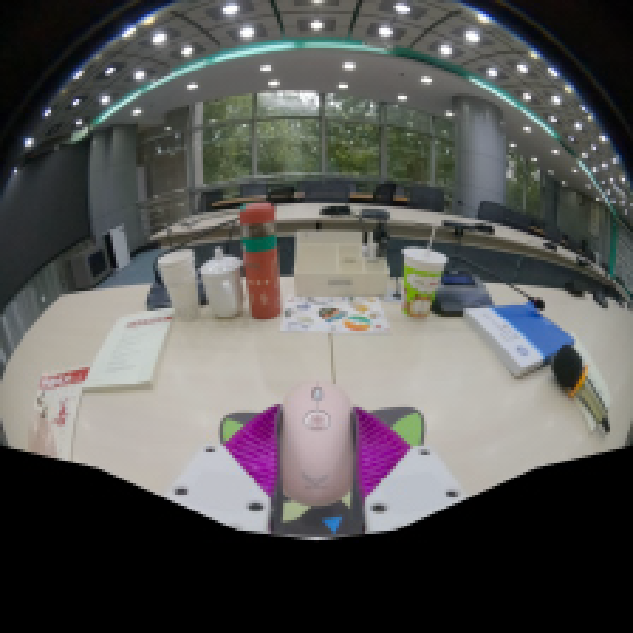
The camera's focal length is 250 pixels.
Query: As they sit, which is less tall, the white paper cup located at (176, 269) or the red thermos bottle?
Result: The white paper cup
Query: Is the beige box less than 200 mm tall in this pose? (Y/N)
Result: Y
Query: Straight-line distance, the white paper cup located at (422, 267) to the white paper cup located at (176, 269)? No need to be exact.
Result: 467 mm
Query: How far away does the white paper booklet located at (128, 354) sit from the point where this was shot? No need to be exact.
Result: 362 mm
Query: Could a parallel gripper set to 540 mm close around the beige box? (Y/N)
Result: Y
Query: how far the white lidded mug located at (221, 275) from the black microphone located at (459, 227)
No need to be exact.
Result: 1689 mm
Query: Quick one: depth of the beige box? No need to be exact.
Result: 578 mm
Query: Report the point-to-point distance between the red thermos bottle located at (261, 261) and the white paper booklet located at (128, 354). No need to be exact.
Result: 316 mm
